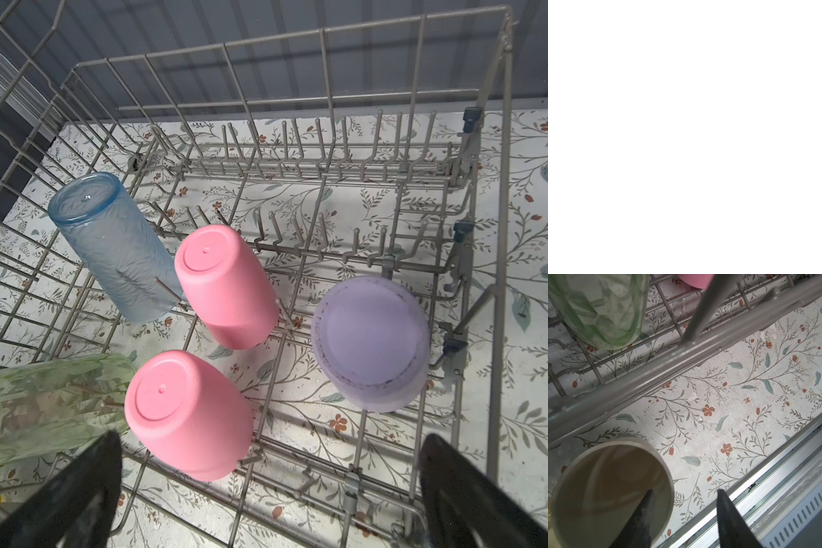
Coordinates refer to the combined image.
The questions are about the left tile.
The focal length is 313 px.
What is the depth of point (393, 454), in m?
0.283
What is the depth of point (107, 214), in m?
0.273
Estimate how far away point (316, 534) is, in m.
0.276
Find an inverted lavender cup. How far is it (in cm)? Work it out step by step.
Pixel: (372, 338)
Edges: (330, 380), (418, 303)
Apparent size = sqrt((418 - 330)^2 + (380 - 303)^2) = 117 px
Actual size: about 6.0 cm
Depth = focal length * actual size / apparent size = 313 * 6.0 / 117 = 16.1 cm
